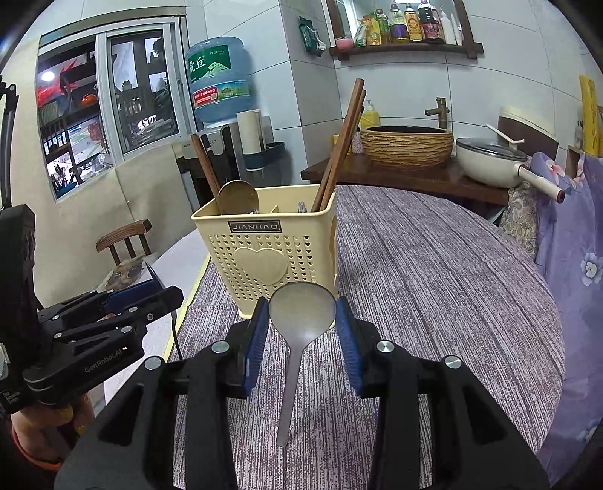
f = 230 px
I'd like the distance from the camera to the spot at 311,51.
74.6 cm.
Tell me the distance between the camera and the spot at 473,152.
51.8 cm.
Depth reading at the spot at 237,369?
6.8 cm.
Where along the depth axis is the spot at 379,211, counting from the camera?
49.8 cm.
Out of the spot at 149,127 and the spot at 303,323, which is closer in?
The spot at 303,323.
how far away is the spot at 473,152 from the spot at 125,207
129.2 cm.
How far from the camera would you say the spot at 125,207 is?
76.2 cm.
